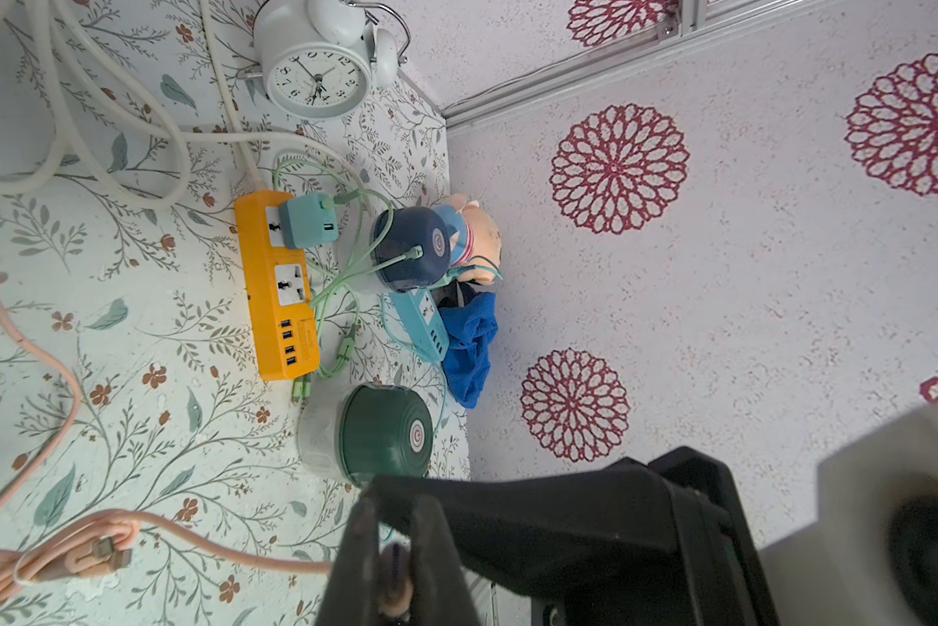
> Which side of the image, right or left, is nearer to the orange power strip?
left
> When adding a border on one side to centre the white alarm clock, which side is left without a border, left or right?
right
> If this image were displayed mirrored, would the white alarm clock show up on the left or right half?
right
